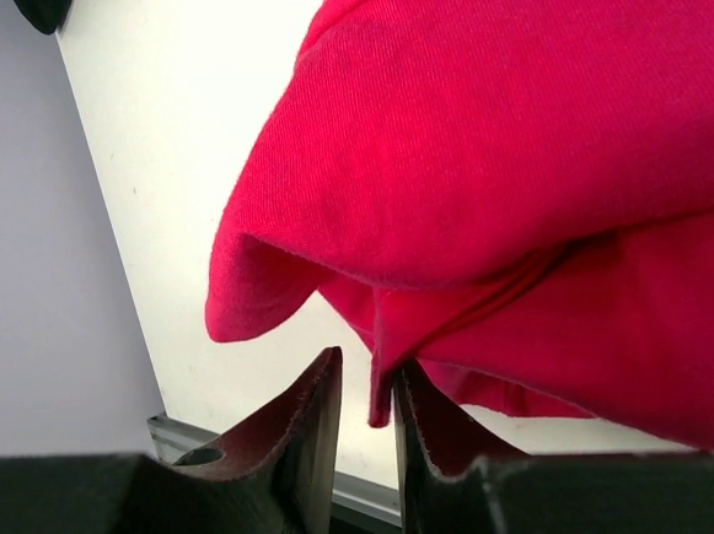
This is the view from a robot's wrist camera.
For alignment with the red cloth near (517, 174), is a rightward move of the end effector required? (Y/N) Y.
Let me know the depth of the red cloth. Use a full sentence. In camera coordinates, the red cloth has a depth of 8.3 cm.
